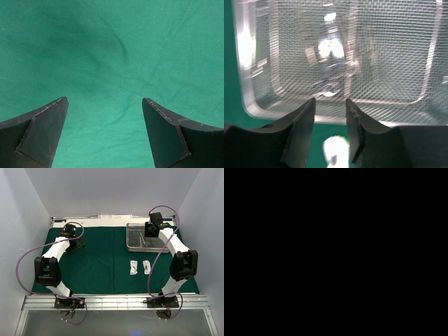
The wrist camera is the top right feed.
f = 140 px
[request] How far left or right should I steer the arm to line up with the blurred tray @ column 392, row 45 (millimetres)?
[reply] Right 111 millimetres
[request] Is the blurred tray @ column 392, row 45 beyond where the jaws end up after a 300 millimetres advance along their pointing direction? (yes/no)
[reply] No
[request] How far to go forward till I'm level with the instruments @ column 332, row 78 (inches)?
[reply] 4.0 inches
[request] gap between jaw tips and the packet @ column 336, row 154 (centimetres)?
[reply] 21.9 centimetres
